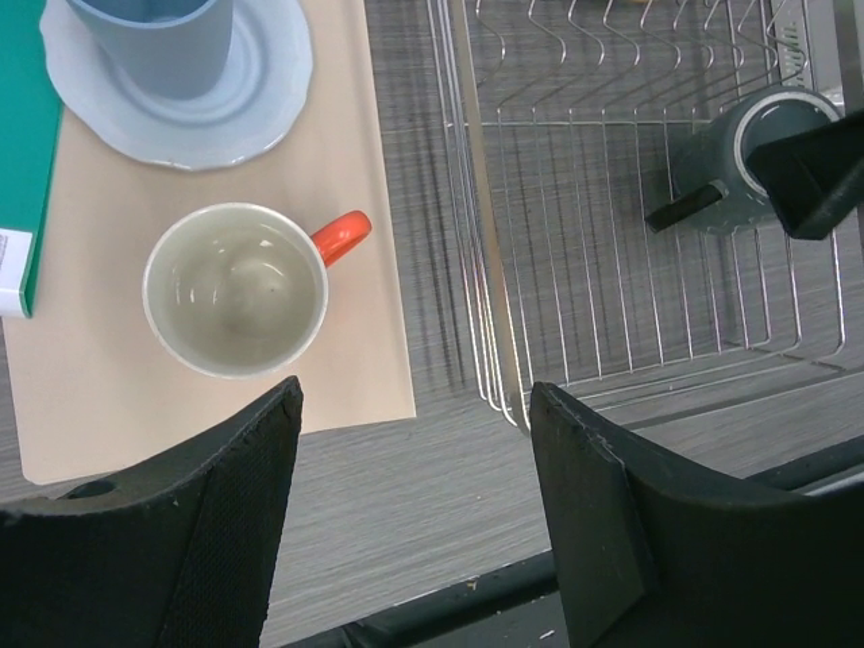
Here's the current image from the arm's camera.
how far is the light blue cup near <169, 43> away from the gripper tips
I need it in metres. approx 0.211 m
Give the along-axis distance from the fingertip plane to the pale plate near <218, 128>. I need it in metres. 0.219 m from the fingertips.
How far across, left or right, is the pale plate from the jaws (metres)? My estimate is 0.127 m to the left.
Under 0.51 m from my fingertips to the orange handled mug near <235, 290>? Yep
